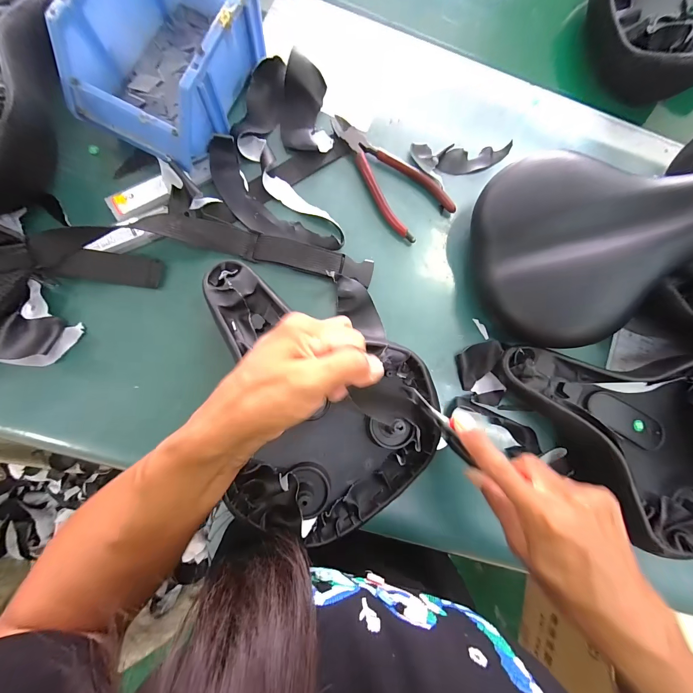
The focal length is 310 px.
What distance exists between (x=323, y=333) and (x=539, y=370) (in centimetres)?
22.9

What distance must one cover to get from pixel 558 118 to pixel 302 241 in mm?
351

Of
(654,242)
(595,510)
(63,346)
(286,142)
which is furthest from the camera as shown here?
(286,142)

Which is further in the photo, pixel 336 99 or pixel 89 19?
pixel 336 99

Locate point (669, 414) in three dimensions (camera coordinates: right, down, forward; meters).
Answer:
(0.311, 0.066, 0.301)

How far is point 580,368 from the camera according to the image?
0.981 feet

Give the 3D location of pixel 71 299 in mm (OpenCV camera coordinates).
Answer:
(-257, -44, 292)

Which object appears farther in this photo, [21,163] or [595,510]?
[21,163]

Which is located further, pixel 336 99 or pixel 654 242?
pixel 336 99

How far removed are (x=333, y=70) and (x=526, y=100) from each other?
8.95 inches

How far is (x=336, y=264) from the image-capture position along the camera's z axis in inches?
12.52

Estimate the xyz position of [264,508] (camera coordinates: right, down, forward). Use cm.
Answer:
(-6.4, 12.5, 24.0)

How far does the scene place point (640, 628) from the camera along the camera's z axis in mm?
176

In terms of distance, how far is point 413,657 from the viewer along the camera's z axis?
155 millimetres

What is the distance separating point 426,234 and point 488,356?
0.487 ft

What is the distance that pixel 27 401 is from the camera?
28.8 cm

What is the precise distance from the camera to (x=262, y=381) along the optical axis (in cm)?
17.0

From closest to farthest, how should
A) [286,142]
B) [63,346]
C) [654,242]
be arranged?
[654,242]
[63,346]
[286,142]

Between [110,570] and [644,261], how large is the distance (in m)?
0.447

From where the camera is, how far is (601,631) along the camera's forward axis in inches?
7.08

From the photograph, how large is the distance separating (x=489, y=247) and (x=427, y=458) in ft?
0.696

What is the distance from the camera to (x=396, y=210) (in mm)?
344

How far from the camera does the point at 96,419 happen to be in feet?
0.982
